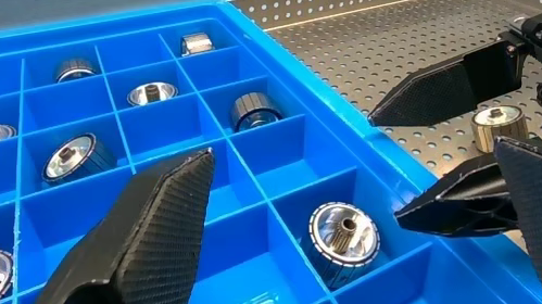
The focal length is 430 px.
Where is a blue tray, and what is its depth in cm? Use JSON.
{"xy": [444, 296], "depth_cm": 18.0}
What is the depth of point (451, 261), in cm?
17.1
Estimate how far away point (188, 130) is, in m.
0.29
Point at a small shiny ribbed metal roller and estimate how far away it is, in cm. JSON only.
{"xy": [494, 122], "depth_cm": 28.6}
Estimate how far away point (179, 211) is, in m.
0.08
